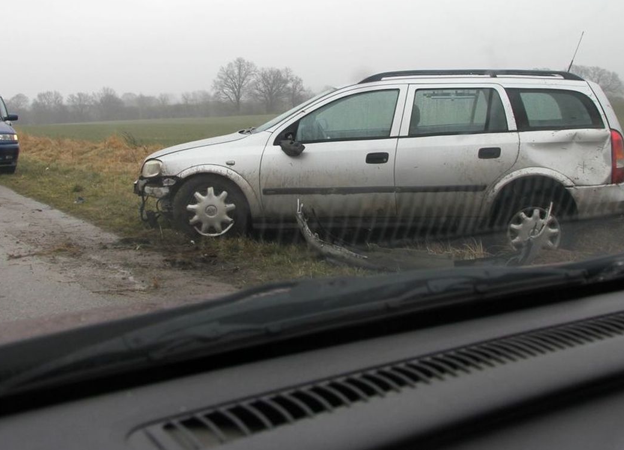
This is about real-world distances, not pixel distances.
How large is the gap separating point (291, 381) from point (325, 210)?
4.21 metres

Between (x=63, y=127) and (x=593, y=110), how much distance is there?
175 feet

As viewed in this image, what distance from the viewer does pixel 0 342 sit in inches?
78.7

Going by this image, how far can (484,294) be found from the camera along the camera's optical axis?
2.38m

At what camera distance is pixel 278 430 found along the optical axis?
1.55 meters

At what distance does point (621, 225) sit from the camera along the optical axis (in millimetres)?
6314

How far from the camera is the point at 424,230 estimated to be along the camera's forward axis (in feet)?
19.7

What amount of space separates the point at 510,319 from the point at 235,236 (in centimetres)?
417

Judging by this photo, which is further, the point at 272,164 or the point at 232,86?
the point at 232,86

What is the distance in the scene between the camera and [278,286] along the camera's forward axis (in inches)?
96.1

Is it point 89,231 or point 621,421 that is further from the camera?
point 89,231

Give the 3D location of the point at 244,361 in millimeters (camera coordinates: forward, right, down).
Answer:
(1970, -208, 423)

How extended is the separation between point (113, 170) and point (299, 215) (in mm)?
9260

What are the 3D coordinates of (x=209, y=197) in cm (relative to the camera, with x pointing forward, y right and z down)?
(619, -99, -26)

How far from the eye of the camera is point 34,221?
26.9 ft

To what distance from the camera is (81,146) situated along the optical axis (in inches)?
815

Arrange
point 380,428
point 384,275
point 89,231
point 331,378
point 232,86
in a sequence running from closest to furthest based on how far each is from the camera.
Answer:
point 380,428
point 331,378
point 384,275
point 89,231
point 232,86

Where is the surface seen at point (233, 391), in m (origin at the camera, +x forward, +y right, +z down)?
(1.79, -0.22, 0.47)

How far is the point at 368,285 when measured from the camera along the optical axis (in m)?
2.36

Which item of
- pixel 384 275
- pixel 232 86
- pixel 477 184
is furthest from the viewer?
pixel 232 86

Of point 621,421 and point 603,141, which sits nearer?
point 621,421

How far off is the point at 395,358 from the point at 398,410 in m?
0.36

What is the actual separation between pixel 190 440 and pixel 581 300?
1.79 meters
